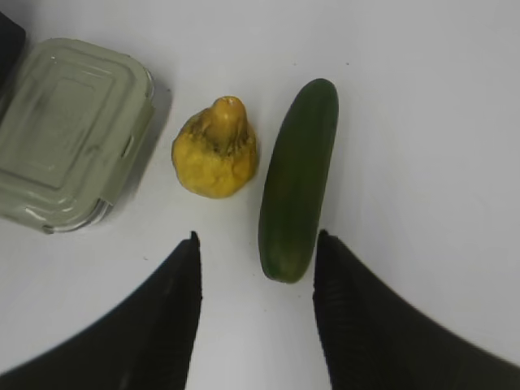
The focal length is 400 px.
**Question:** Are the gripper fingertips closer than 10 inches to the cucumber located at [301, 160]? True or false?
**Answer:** true

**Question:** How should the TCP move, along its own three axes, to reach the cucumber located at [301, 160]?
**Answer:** right: 1.5 inches, then down: 1.7 inches, then forward: 7.6 inches

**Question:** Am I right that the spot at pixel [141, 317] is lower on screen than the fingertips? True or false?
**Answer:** true

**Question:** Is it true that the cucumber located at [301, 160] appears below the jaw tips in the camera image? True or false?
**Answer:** false

